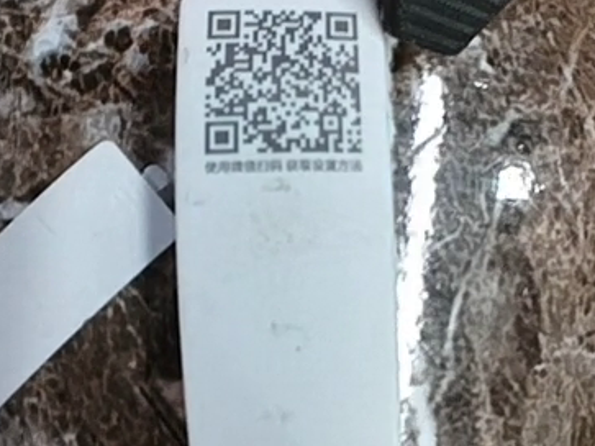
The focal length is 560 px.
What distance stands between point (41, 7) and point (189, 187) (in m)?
0.059

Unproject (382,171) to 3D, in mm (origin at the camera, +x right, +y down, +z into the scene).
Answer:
(14, -8, 90)

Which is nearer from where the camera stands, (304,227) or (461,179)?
(304,227)

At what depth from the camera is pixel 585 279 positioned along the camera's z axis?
119 mm

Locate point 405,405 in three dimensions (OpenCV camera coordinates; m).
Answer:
(0.022, 0.037, 0.109)

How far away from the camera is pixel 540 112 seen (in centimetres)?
12.1

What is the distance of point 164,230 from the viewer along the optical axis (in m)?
0.102

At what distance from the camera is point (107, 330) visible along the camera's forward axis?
10.2cm

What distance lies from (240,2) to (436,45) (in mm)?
34

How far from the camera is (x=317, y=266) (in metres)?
0.087

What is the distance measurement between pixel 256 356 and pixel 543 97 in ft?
0.293

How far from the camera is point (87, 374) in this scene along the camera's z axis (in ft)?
0.330

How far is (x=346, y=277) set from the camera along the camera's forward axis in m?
0.088

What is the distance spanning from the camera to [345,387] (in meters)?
0.086

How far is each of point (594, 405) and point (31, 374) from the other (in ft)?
0.408

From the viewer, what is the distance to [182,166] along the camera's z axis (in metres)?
0.086

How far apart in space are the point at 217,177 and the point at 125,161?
26 millimetres

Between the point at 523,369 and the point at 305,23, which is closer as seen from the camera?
the point at 305,23

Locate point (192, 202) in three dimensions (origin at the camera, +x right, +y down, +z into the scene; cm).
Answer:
(-1.6, -0.3, 8.6)

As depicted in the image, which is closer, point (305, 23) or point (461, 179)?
point (305, 23)
